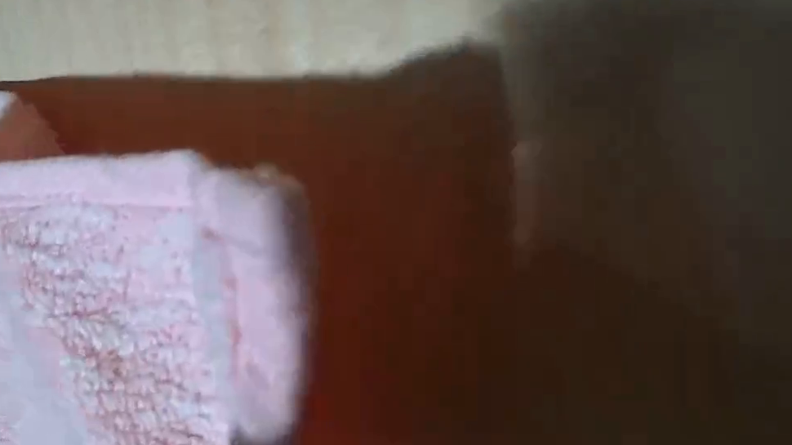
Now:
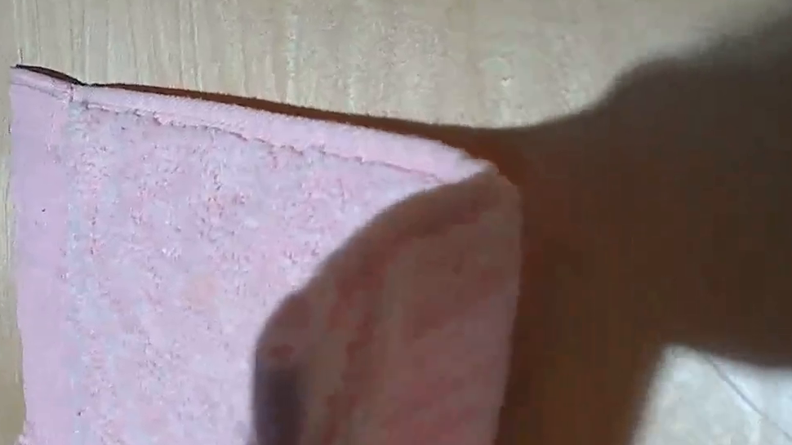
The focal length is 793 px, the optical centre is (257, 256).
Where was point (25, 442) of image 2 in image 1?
out of view
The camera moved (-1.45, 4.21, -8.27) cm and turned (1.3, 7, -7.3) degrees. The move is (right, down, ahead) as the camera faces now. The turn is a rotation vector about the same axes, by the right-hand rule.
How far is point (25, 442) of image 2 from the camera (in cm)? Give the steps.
Same point in image 1: out of view, so can't triangulate
Depth: about 37.6 cm
